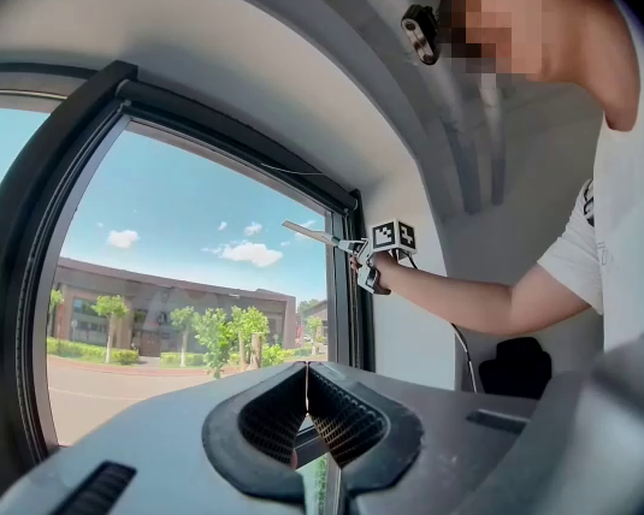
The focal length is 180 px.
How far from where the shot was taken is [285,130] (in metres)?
0.508

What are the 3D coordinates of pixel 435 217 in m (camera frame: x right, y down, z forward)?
(0.374, -0.137, 0.555)

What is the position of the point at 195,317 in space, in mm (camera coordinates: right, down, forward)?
(-285, 132, 342)

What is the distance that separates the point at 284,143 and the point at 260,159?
152 millimetres

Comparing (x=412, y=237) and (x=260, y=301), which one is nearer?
(x=412, y=237)

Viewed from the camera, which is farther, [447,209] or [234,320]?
[447,209]

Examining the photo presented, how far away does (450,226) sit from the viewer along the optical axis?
1.406m

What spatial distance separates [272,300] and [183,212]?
13.05 inches

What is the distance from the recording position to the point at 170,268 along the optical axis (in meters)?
0.321

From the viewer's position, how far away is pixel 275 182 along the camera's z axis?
54.2 cm

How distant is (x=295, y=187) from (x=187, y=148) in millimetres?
331

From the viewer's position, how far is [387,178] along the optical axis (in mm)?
707

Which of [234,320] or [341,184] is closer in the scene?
[234,320]

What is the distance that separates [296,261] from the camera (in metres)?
0.594

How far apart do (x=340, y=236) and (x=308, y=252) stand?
159mm

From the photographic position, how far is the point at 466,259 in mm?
1260

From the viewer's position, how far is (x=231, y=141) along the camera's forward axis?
15.70 inches

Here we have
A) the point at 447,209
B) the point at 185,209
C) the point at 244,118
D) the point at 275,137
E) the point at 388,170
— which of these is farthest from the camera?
the point at 447,209

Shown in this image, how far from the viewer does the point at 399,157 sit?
613 mm

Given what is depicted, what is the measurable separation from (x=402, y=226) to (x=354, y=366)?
464 mm

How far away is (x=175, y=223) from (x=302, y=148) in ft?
1.525

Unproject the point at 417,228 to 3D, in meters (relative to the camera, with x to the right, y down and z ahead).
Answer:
(0.321, -0.103, 0.585)

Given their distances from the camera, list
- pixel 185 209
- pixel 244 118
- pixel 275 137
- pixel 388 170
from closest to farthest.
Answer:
pixel 185 209 < pixel 244 118 < pixel 275 137 < pixel 388 170
